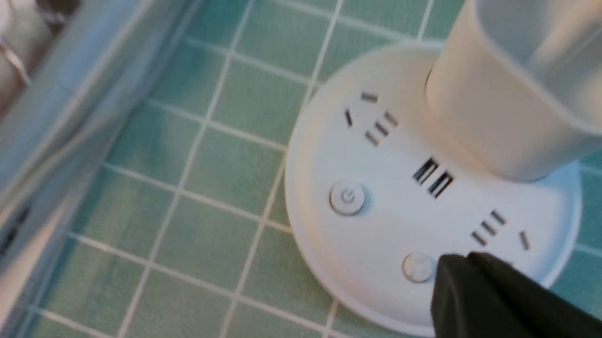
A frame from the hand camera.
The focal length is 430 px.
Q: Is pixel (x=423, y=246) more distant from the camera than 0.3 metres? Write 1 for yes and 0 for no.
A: 0
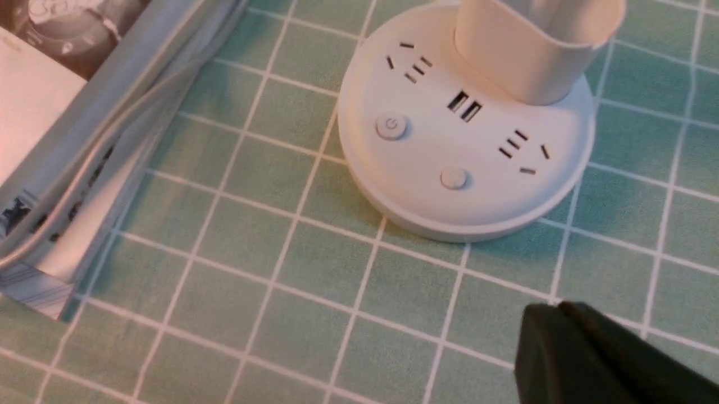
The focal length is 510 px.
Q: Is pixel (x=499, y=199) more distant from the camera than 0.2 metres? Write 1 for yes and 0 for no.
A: 1
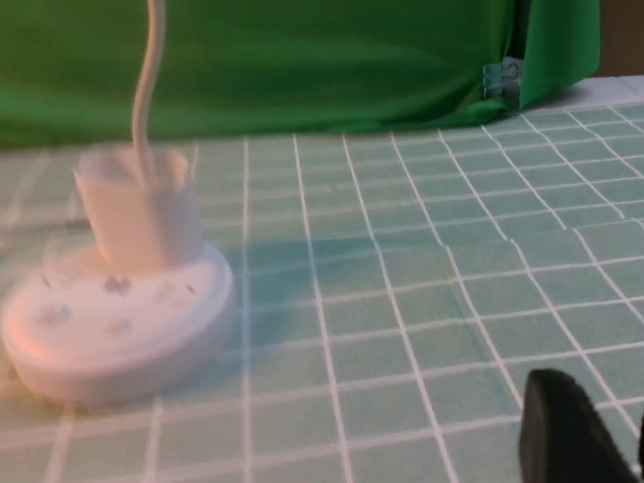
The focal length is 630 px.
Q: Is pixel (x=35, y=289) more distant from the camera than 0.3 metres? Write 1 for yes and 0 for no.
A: 1
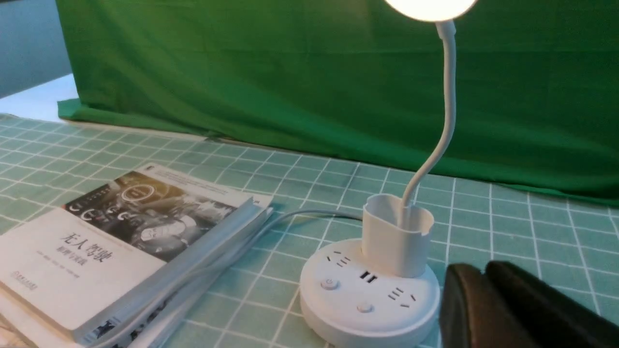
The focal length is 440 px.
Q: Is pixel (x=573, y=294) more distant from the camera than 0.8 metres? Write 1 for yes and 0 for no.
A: 0
